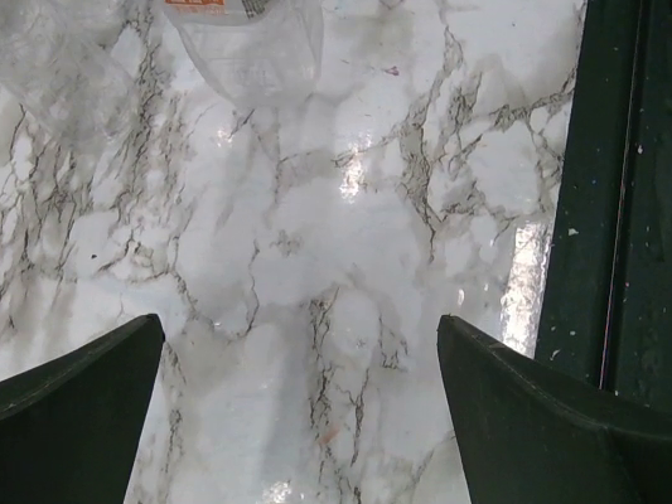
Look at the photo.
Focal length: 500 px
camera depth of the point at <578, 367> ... 0.25 meters.
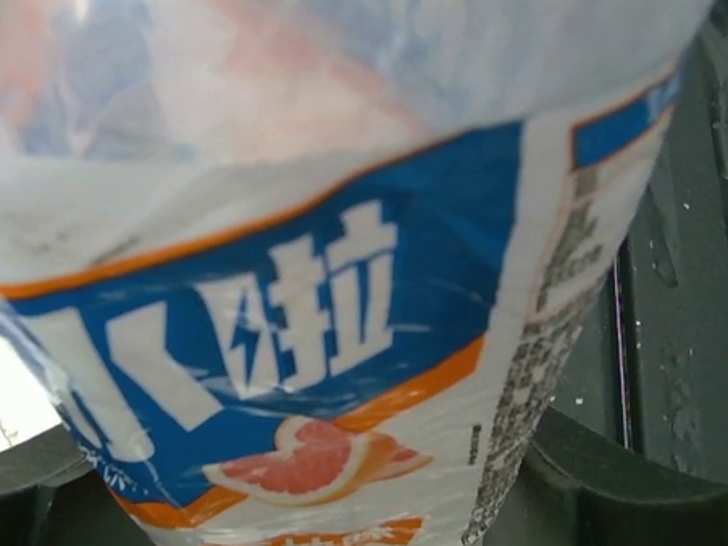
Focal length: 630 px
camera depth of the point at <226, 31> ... 0.04 meters.
